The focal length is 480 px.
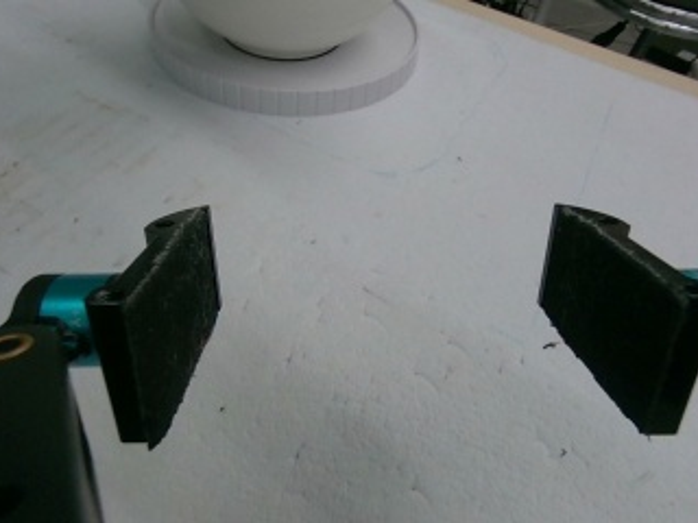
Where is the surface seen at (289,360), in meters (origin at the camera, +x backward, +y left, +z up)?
(-0.169, 0.021, -0.035)

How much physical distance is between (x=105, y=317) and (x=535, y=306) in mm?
169

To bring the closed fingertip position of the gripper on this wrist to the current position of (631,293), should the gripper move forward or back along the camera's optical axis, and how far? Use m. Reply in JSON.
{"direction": "back", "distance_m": 0.028}

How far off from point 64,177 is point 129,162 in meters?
0.029

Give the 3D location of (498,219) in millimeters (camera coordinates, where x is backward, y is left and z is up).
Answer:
(-225, -70, 20)

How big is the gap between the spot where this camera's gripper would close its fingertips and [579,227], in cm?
4.5

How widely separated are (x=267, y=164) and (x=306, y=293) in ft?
0.256

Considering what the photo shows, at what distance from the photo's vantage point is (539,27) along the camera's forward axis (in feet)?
1.203

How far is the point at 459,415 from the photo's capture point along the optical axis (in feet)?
0.535

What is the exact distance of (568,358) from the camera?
182 millimetres

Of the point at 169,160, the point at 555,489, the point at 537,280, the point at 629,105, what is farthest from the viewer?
the point at 629,105

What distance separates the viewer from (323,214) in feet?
0.703

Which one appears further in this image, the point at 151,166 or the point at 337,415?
the point at 151,166

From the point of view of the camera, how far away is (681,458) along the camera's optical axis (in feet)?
0.533

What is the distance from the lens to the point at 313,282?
7.52 inches

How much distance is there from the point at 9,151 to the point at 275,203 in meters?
0.128

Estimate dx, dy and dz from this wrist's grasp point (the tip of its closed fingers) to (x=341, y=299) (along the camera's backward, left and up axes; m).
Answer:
(-0.075, 0.010, -0.009)

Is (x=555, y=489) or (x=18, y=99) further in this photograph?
(x=18, y=99)

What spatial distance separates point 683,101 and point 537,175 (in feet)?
0.494

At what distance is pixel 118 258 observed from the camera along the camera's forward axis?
7.38 inches

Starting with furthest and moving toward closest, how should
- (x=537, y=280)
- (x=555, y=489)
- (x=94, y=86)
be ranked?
(x=94, y=86) → (x=537, y=280) → (x=555, y=489)

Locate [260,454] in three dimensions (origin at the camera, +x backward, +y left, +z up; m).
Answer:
(-0.148, 0.028, -0.060)

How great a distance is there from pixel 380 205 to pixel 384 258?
0.103ft

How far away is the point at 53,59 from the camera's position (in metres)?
0.267

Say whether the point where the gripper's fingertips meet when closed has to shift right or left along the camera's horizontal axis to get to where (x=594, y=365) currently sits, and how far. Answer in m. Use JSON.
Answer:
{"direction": "right", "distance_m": 0.042}

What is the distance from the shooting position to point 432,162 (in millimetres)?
246

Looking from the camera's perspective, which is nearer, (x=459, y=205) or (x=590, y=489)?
(x=590, y=489)
